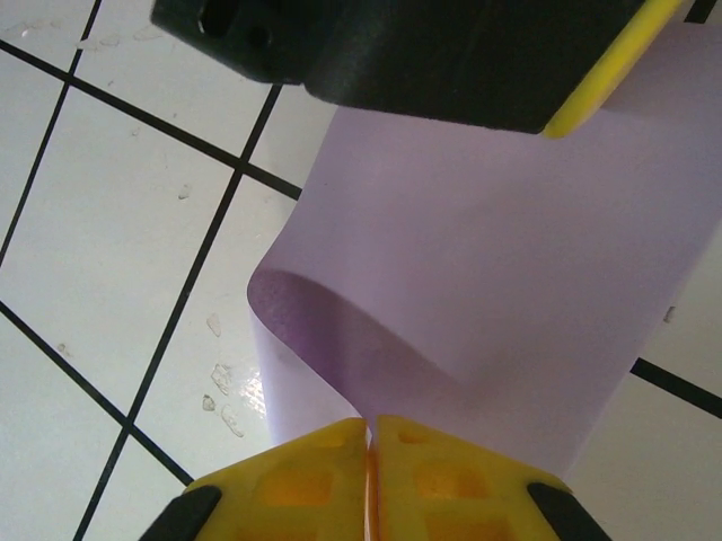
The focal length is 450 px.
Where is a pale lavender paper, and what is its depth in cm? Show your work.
Pixel: (467, 281)
Opposite edges: (271, 249), (703, 249)
Span in pixels = 703 - 271 = 432 px
Physical span ≈ 11.1 cm
Depth = focal length · physical span / span in pixels = 450 · 11.1 / 432 = 11.6 cm
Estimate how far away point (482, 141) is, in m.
0.116
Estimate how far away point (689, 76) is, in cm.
9.9
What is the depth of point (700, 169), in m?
0.097
